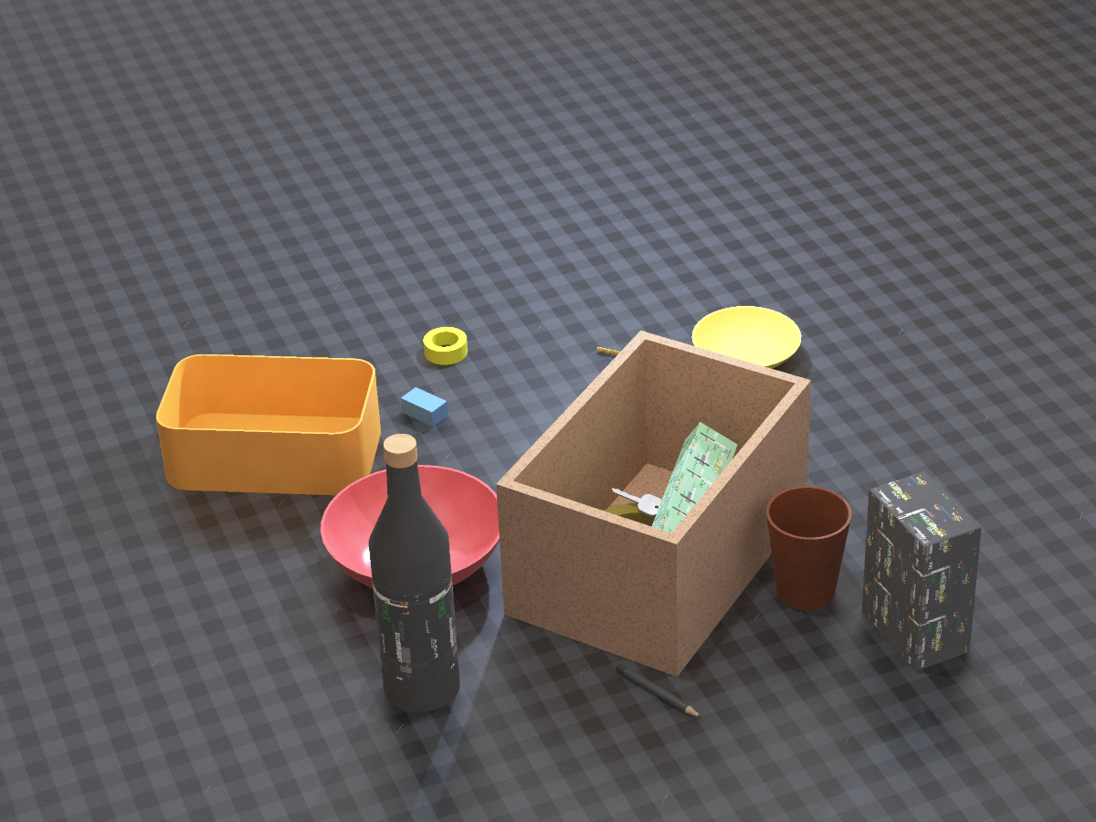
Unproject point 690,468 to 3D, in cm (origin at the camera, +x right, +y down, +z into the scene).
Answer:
(14.7, 5.9, 241.9)

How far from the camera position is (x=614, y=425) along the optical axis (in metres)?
2.486

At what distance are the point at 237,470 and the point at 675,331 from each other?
571 millimetres

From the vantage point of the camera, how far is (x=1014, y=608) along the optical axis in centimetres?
238.3

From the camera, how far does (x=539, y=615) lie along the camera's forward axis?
7.795ft

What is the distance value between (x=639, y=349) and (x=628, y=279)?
0.423 meters

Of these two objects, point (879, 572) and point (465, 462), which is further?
point (465, 462)

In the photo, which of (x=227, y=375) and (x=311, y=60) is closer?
(x=227, y=375)

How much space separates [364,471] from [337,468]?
0.037m

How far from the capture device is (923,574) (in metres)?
2.238

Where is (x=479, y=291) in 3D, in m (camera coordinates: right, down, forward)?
(-0.085, -0.147, 2.890)

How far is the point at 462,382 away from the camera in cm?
273.7

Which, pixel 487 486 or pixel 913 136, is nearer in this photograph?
pixel 487 486

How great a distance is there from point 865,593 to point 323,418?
0.682 meters

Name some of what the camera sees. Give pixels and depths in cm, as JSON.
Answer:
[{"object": "bottle", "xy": [413, 590], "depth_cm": 219.9}]

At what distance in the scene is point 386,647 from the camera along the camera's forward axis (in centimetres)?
225.7

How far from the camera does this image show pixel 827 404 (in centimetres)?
267.7

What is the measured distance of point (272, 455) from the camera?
254.8 centimetres
